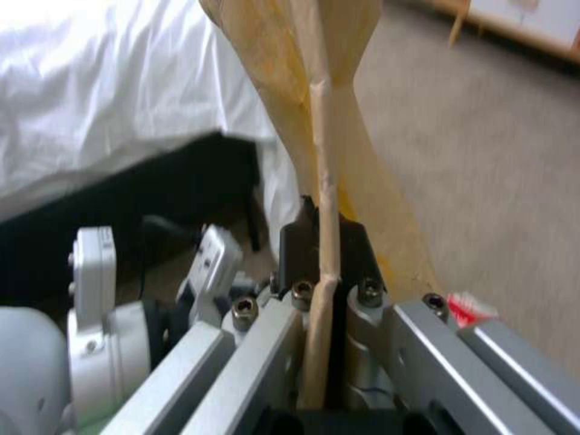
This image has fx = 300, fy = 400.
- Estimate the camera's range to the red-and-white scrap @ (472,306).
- The red-and-white scrap @ (472,306) sits about 677 mm away.
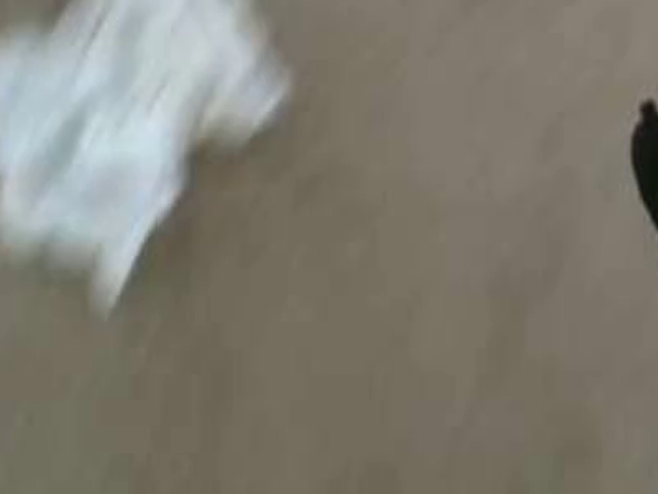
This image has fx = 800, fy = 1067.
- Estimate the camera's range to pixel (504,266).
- Pixel (504,266) sits about 306 mm away.
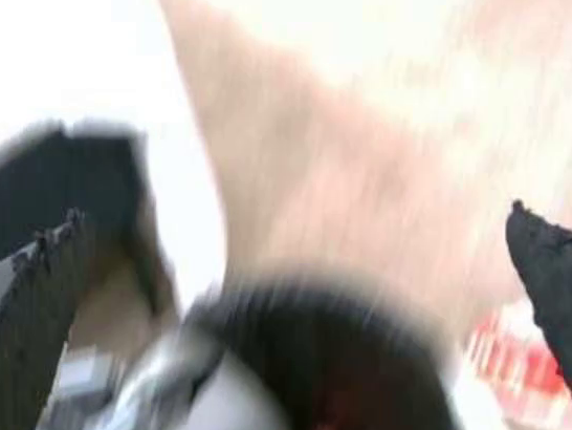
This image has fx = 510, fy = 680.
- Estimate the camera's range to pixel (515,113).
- Pixel (515,113) sits about 1028 mm away.
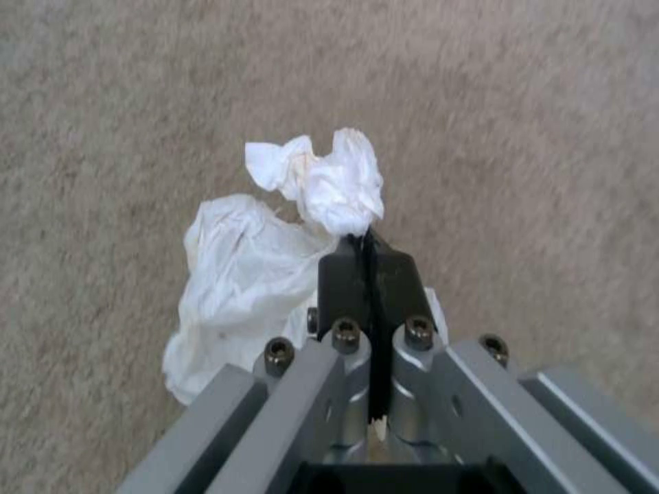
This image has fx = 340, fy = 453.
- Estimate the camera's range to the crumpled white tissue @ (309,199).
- The crumpled white tissue @ (309,199) sits about 148 mm away.
